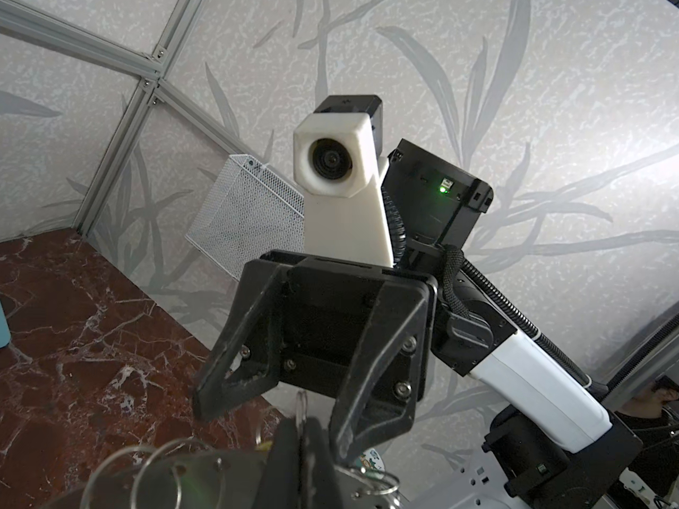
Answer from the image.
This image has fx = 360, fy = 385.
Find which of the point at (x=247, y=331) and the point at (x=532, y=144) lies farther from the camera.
The point at (x=532, y=144).
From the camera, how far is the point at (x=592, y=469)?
Approx. 37.9cm.
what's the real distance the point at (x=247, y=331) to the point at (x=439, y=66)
Approx. 63.3cm.
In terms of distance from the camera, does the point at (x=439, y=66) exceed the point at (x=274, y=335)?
Yes.
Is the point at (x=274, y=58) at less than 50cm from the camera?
No.
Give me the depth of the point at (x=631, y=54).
Approx. 60.9cm.
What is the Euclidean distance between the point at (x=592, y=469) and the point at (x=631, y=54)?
Approx. 58.2cm.
